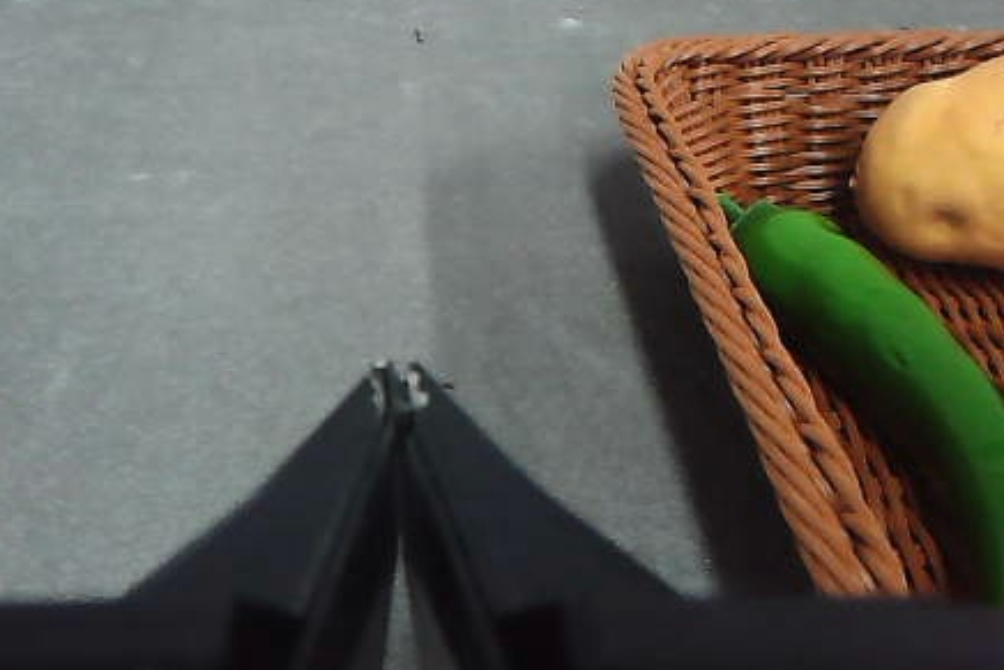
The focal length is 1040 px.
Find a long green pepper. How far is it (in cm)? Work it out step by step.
Pixel: (899, 374)
Endpoints: (876, 426), (969, 357)
Size in pixels = sqrt((969 - 876)^2 + (426 - 357)^2) = 116 px
Physical size ≈ 2.8 cm
Distance = focal length * physical size / size in pixels = 1040 * 2.8 / 116 = 25.1 cm
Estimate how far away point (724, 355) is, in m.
0.230
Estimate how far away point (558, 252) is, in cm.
36.5
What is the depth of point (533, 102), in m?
0.459
